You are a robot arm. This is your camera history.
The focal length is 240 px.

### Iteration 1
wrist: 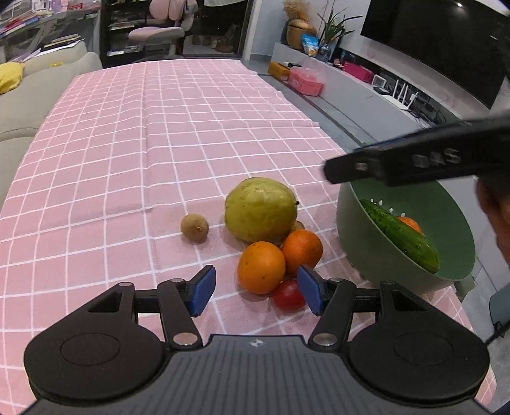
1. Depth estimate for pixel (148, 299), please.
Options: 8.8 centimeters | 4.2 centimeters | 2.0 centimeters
8.8 centimeters
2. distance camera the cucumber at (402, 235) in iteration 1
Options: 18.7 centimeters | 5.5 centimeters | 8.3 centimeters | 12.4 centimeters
18.7 centimeters
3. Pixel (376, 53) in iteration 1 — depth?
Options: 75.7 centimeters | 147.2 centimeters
147.2 centimeters

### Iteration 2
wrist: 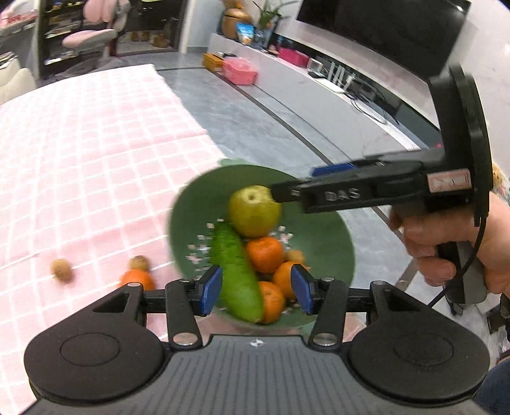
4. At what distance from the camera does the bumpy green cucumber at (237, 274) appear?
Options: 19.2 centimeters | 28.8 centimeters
19.2 centimeters
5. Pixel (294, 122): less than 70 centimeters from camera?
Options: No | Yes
No
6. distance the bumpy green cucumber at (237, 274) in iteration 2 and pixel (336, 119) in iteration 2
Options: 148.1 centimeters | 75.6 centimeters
148.1 centimeters
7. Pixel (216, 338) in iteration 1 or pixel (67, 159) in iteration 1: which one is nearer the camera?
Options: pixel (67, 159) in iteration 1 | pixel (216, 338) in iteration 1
pixel (216, 338) in iteration 1
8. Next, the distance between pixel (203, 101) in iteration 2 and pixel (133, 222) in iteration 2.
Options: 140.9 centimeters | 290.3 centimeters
140.9 centimeters
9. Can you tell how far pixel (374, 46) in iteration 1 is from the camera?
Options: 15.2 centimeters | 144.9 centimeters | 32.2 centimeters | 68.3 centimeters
144.9 centimeters
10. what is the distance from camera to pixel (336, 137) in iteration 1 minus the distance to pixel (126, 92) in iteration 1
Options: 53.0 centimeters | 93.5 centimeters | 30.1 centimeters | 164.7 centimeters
93.5 centimeters
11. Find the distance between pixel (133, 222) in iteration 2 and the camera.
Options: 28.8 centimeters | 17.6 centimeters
28.8 centimeters
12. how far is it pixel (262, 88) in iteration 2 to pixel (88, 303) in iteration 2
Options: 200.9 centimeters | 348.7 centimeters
200.9 centimeters
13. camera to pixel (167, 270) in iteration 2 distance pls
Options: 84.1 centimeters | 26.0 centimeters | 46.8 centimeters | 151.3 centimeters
26.0 centimeters
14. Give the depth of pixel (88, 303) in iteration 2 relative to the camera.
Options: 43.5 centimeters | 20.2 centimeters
20.2 centimeters
